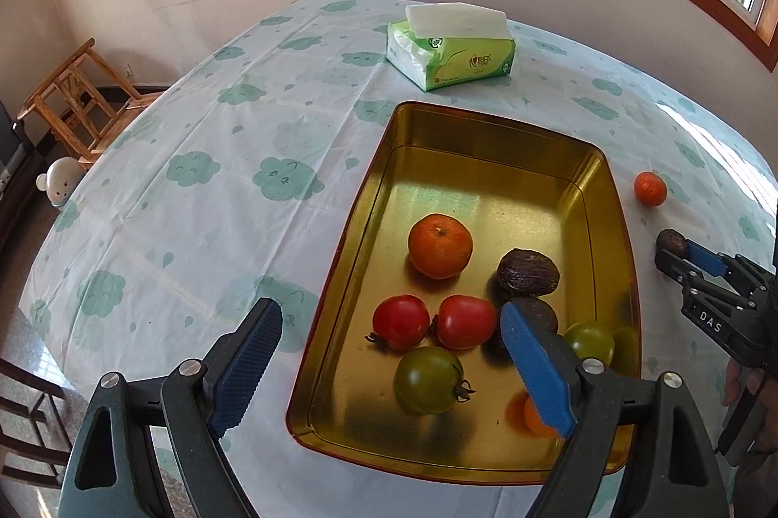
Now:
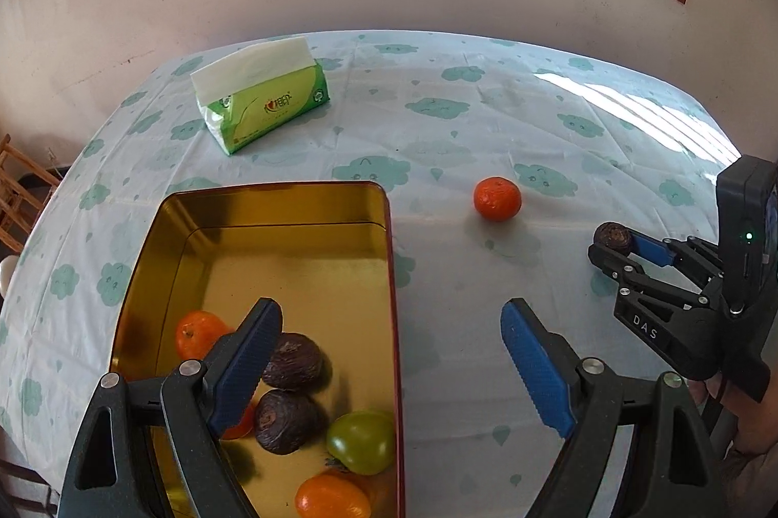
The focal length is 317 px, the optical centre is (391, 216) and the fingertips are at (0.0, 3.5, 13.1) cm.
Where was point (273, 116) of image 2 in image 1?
[472, 70]
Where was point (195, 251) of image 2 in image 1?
[395, 165]
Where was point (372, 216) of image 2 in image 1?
[574, 175]
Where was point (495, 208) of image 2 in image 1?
[653, 194]
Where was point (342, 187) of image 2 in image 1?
[567, 142]
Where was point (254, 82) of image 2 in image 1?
[466, 35]
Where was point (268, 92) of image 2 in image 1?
[475, 48]
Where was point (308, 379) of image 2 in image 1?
[549, 288]
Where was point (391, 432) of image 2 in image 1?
[615, 344]
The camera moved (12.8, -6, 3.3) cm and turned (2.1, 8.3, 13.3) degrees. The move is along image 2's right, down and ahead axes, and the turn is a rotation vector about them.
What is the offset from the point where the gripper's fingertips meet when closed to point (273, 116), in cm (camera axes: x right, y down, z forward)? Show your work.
Match in image 1: (472, 70)
Lens distortion: too large to triangulate
Depth: about 30.2 cm
Right of the camera: about -12.3 cm
Down from the camera: about -10.5 cm
From the fingertips = (right, down, depth) - fingertips = (-12.3, -10.5, 30.2) - (0.0, 3.5, 13.1) = (-12.3, -14.0, 17.1) cm
Would the fingertips close on that exact spot? no
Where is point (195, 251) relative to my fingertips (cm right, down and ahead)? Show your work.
Match in image 1: (395, 165)
Lens distortion: too large to triangulate
Depth: about 22.6 cm
Right of the camera: about -16.3 cm
Down from the camera: about 2.9 cm
From the fingertips = (right, down, depth) - fingertips = (-16.3, 2.9, 22.6) - (0.0, 3.5, 13.1) = (-16.3, -0.6, 9.5) cm
Would the fingertips close on that exact spot? no
